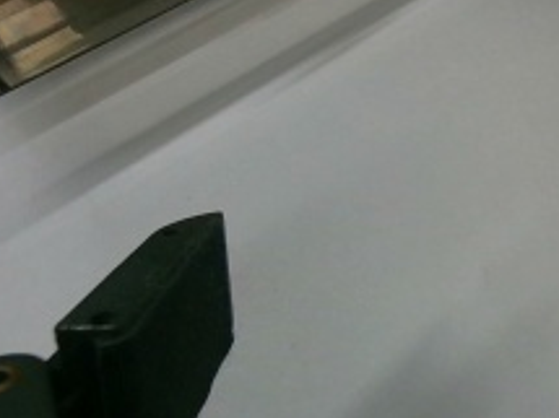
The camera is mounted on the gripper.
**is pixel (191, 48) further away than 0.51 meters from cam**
no

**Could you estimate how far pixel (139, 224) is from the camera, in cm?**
From where the picture was taken, pixel (139, 224) is about 19.1 centimeters away.

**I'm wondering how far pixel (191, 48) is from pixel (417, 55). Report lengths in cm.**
Pixel (191, 48) lies at a distance from pixel (417, 55) of about 9.2 centimeters.

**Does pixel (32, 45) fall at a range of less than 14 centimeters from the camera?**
no

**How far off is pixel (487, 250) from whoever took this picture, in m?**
The z-distance from the camera to pixel (487, 250) is 0.156 meters.

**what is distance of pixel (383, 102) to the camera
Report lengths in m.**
In camera coordinates, pixel (383, 102) has a depth of 0.199 meters.

